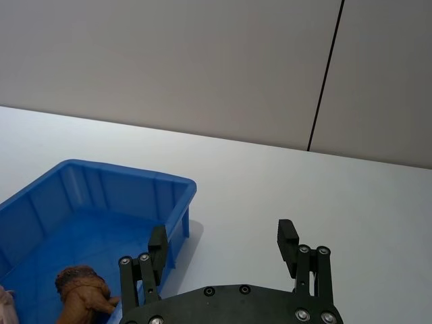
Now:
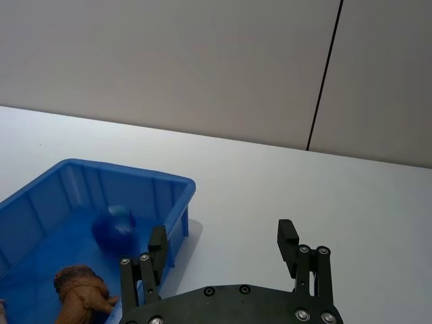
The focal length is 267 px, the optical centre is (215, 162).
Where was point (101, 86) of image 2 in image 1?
[102, 86]
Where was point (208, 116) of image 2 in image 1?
[208, 117]
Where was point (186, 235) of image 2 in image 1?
[187, 236]
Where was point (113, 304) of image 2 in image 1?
[115, 305]
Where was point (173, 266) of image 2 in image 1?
[174, 267]
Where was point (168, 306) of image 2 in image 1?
on the gripper
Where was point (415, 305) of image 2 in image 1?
[415, 306]
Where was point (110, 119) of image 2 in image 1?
[110, 119]
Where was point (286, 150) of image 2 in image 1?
[286, 150]
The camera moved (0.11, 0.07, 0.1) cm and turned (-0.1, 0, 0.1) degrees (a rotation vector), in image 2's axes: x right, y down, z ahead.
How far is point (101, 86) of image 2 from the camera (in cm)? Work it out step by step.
Same point in image 1: (102, 86)
Lens distortion: small
Corrected for the turn = (102, 86) rotated by (0.1, 0, -0.1) degrees = (102, 86)
Shift in x = 102 - 101 = 1 px, too small to triangulate
Depth by eye ≈ 57.1 cm
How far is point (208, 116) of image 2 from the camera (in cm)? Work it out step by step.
Same point in image 1: (208, 117)
Lens distortion: small
Corrected for the turn = (208, 117) rotated by (0.1, 0, -0.1) degrees = (208, 117)
Shift in y = 117 - 116 = 1 px, too small to triangulate
Depth by eye ≈ 54.8 cm
